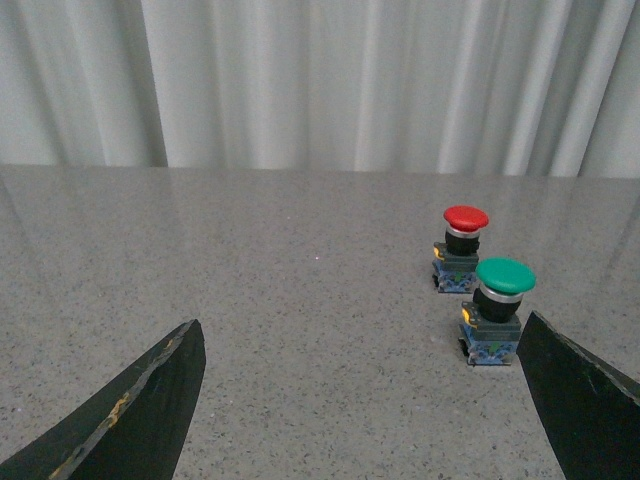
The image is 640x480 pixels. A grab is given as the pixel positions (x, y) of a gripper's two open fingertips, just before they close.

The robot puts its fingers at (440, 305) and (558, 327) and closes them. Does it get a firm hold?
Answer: Yes

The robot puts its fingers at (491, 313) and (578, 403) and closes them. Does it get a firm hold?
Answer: No

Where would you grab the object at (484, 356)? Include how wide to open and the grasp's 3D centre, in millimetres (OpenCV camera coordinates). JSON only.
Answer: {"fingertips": [[453, 293], [541, 319]], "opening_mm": 61, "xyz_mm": [128, 44, 289]}

